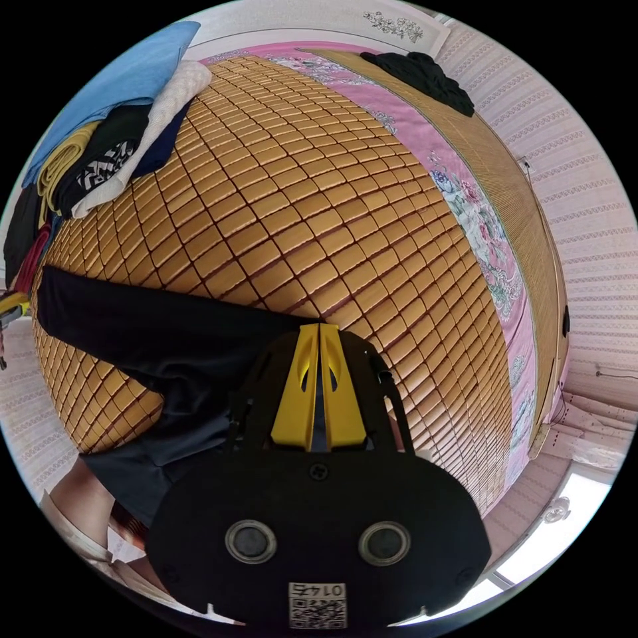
Question: What's the 3D distance the surface at (393, 345) to the surface at (361, 423)? Measure in meters.
Answer: 0.15 metres

Question: At what distance from the camera does the surface at (255, 269) appear? Measure in meters.
Answer: 0.16 metres

Question: I want the one farther from the camera, the surface at (291, 194) or the surface at (361, 423).
Answer: the surface at (291, 194)

Question: Compute the depth of the surface at (246, 329) in camera coordinates. Measure in meters.
Answer: 0.15 metres

Question: What is the depth value of the surface at (278, 304)? Measure in meters.
Answer: 0.16 metres

Question: The surface at (425, 282) — depth? Measure in meters.
Answer: 0.20 metres

Question: Looking at this photo, what's the depth of the surface at (393, 345)? Measure in meters.
Answer: 0.19 metres

Question: For the log: distance between the surface at (425, 282) and the surface at (246, 329)? Measure in meters.
Answer: 0.20 metres

